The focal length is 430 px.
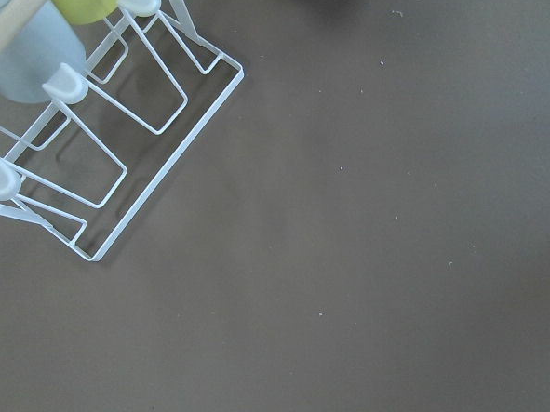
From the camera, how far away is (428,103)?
1.332ft

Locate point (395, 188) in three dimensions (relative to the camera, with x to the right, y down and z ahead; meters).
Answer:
(0.109, -0.016, 0.394)

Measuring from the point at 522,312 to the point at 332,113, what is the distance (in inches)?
9.44

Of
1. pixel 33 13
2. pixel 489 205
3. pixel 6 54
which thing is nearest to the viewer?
pixel 33 13

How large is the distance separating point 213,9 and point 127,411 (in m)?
0.384

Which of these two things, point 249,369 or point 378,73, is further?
point 378,73

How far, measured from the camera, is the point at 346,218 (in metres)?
0.391

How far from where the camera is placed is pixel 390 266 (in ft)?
1.254

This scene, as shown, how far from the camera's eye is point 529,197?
15.26 inches

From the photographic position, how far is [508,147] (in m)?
0.396

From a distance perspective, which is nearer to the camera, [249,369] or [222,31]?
[249,369]

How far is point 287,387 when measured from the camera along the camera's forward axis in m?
0.369

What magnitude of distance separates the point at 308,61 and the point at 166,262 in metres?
0.233

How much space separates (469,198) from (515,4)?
0.654ft

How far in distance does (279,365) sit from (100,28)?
14.40 inches

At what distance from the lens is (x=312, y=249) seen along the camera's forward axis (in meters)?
0.387

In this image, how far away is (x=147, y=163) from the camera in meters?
0.407

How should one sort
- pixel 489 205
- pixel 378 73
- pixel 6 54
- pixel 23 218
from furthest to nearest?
pixel 378 73
pixel 489 205
pixel 23 218
pixel 6 54

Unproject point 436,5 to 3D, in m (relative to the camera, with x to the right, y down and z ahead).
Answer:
(0.157, -0.195, 0.422)

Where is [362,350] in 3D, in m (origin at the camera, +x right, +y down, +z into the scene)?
(0.075, 0.123, 0.371)

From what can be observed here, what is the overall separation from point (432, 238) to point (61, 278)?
0.336m

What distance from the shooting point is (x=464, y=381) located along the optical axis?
36.4 centimetres

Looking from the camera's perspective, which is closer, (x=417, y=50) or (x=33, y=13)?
(x=33, y=13)
